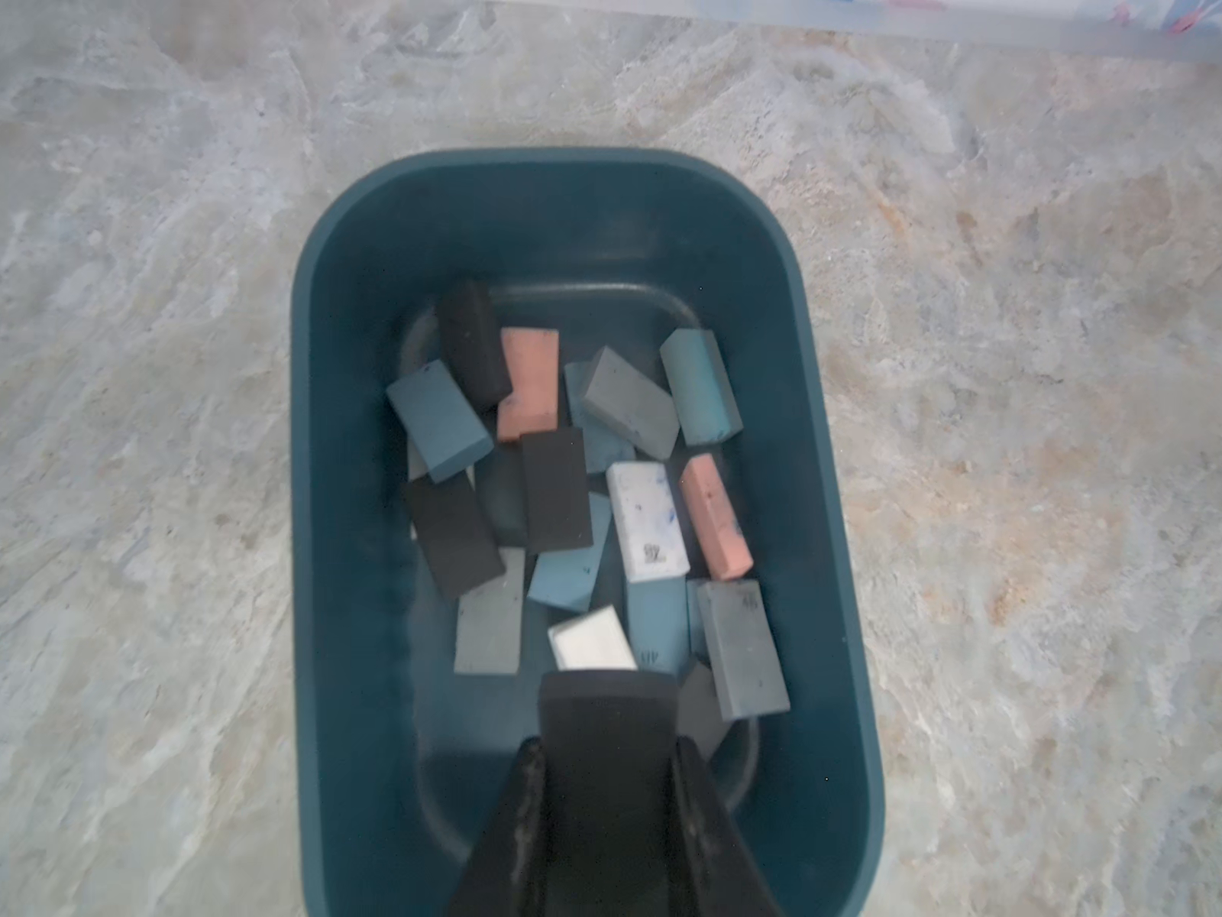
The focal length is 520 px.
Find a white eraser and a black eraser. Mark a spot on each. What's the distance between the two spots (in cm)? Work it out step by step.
White eraser: pixel (653, 549), depth ≈ 19.7 cm
Black eraser: pixel (470, 335), depth ≈ 20.4 cm
Gap in the image plane ≈ 10.6 cm
Depth gap = 20.4 - 19.7 = 0.7 cm
Straight-line distance = √(gap in the image plane² + depth gap²) = √(10.6² + 0.7²) = 10.6 cm
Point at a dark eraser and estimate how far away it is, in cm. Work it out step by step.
Location: (454, 533)
Edges: (431, 481), (476, 586)
Span in pixels = √((476 - 431)² + (586 - 481)²) = 114 px
Physical span ≈ 4.0 cm
Distance from the camera = focal length × physical span / span in pixels = 520 × 4.0 / 114 = 18.2 cm
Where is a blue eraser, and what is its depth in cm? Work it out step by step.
Location: (444, 428)
Edges: (409, 436), (468, 404)
Span in pixels = √((468 - 409)² + (436 - 404)²) = 67 px
Physical span ≈ 2.4 cm
Distance from the camera = focal length × physical span / span in pixels = 520 × 2.4 / 67 = 18.6 cm
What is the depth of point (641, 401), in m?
0.209
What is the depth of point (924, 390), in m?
0.250
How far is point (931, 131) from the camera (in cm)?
27.4
